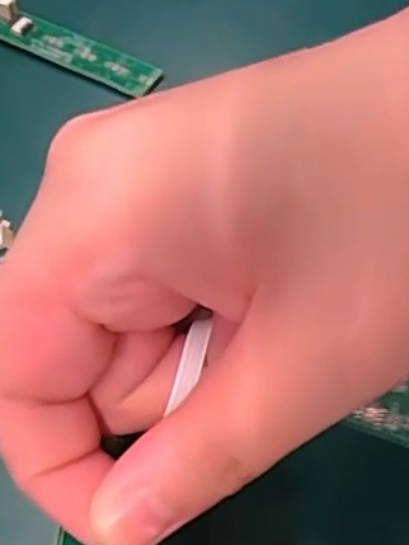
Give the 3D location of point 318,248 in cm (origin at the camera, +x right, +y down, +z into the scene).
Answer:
(1.7, -0.4, 10.6)

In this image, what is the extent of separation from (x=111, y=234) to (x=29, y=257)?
14mm

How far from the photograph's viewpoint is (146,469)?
0.12m

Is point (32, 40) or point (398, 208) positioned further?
point (32, 40)

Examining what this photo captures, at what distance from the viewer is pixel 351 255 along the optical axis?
107mm

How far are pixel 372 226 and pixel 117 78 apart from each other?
195 millimetres

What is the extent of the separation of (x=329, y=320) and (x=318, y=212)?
0.053ft

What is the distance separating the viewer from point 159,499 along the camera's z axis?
0.12m

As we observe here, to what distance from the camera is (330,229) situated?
0.348 ft

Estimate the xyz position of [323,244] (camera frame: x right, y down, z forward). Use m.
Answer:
(0.018, -0.004, 0.106)

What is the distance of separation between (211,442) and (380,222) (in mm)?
45

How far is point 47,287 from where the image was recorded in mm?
111

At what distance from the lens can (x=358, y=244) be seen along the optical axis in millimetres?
107

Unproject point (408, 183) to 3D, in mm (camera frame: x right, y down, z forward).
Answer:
(32, -14, 110)

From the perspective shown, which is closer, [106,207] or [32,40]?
[106,207]

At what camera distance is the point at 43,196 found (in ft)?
0.36

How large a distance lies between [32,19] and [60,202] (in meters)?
0.22

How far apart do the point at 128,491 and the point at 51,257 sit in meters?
0.04

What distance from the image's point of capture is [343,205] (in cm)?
10.7

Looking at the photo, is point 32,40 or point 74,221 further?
point 32,40

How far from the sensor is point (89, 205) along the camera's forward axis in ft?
0.35
